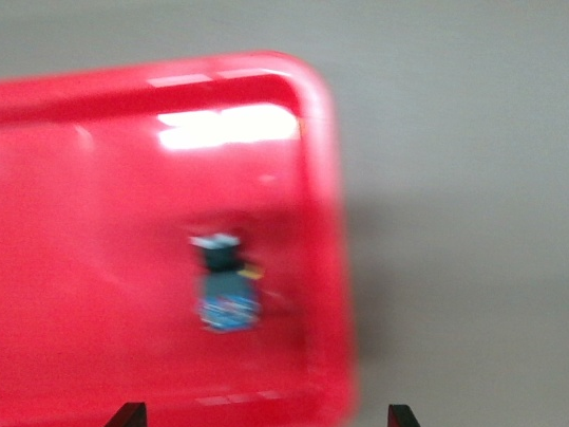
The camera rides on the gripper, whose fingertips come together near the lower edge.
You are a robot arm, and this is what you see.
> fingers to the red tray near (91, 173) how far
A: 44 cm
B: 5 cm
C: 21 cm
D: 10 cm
C
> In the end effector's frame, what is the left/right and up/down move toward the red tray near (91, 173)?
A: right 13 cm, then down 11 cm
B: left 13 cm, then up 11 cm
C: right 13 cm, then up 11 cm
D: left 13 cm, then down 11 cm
B
